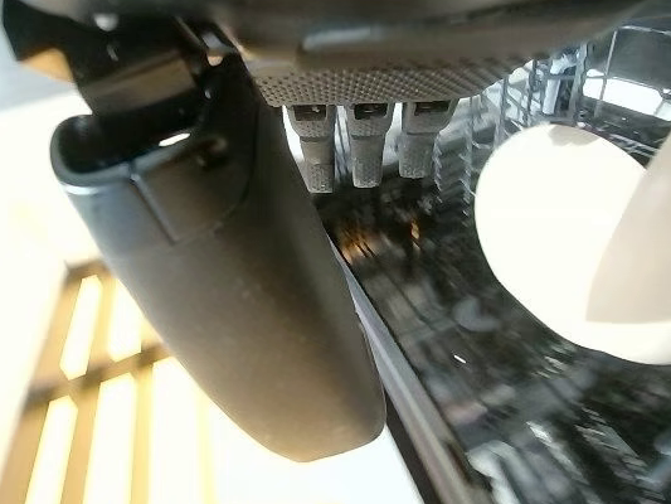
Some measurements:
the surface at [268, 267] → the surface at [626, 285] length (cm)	21.1
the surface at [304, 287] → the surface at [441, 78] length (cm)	5.0
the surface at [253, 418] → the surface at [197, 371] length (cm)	1.9
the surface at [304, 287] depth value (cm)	6.9
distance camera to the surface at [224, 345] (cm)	6.9
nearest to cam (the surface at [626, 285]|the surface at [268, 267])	surface at [268, 267]
